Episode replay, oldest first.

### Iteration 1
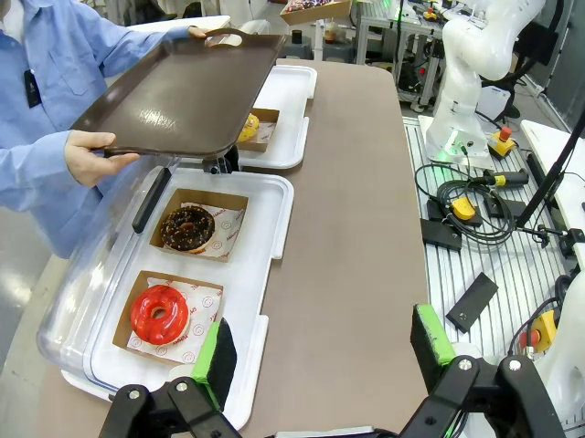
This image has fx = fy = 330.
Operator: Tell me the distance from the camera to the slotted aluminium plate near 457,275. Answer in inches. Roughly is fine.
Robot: About 27 inches from the camera.
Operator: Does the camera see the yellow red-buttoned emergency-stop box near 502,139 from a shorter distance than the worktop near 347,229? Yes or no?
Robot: no
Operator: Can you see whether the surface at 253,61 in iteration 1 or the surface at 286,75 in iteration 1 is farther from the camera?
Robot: Looks like the surface at 286,75 in iteration 1.
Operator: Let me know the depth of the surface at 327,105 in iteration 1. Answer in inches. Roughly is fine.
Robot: Around 33 inches.

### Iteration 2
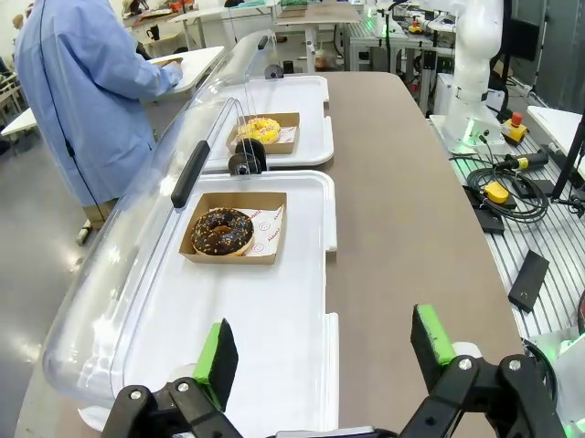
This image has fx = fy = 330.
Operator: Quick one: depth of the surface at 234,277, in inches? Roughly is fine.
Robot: Estimated at 18 inches.
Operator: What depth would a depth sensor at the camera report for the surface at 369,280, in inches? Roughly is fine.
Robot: The surface at 369,280 sits about 17 inches away.
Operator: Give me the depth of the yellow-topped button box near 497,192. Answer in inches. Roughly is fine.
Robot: The camera is 27 inches from the yellow-topped button box near 497,192.
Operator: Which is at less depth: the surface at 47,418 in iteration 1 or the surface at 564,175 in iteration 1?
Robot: The surface at 47,418 in iteration 1 is closer to the camera.
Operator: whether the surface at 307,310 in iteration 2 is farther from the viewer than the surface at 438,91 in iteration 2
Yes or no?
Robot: no
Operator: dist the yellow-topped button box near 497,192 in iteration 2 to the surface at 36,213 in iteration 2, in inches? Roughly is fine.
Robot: About 110 inches.
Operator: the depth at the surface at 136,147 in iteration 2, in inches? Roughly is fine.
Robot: The surface at 136,147 in iteration 2 sits about 33 inches away.
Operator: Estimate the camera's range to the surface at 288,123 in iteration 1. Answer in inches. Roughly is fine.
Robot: I'd say 30 inches.
